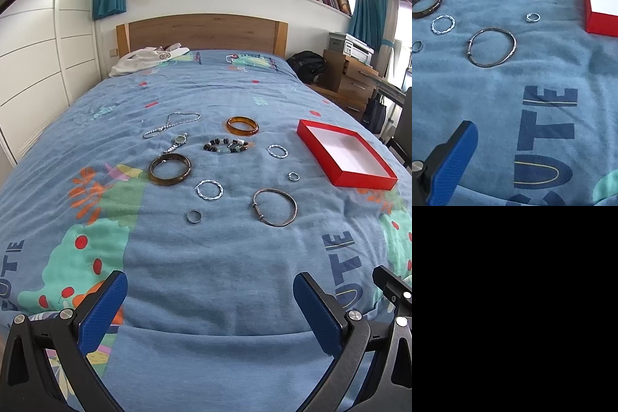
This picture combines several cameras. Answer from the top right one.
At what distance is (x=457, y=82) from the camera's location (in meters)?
0.250

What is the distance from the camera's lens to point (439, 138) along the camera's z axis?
0.722ft

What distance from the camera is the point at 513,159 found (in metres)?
0.209

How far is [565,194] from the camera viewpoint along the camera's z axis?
0.652 ft

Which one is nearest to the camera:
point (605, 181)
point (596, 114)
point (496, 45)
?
point (605, 181)

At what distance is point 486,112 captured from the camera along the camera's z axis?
0.754 feet

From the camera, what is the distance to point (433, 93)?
0.802 ft

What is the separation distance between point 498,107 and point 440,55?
0.393 feet

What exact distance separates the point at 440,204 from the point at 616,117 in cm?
19.7

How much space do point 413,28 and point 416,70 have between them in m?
0.095

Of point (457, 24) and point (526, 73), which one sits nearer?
point (526, 73)

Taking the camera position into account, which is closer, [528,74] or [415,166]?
[415,166]

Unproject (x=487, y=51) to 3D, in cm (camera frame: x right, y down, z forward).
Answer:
(-3.7, -6.7, 27.2)

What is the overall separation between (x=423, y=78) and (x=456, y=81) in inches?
1.96

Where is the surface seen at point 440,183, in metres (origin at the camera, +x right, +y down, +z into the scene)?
(-0.031, 0.033, 0.078)

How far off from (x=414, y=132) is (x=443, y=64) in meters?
0.098

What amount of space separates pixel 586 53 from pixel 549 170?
6.06 inches

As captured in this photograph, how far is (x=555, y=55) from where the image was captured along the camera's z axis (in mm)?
257

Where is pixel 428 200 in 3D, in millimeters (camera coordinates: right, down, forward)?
(-33, 37, 68)

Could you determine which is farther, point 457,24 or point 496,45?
point 457,24

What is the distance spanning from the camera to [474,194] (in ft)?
0.663

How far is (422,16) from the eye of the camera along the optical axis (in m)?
0.323

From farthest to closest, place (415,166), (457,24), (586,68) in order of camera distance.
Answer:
1. (457,24)
2. (586,68)
3. (415,166)
